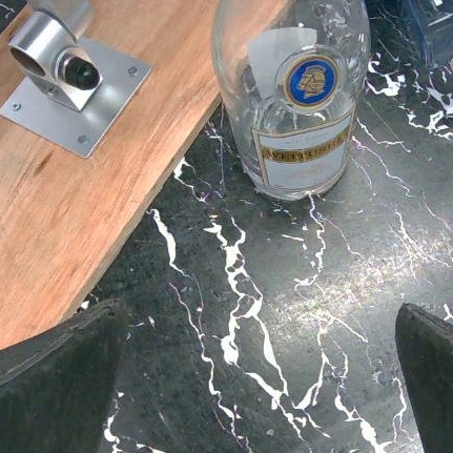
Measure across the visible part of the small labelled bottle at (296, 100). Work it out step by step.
Actual size ≈ 7.7 cm
Edge pixels: (223, 100), (356, 100)
Size in the image = 356 - 223 = 133 px
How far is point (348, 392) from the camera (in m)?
0.316
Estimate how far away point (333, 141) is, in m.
0.285
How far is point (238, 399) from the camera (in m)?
0.321
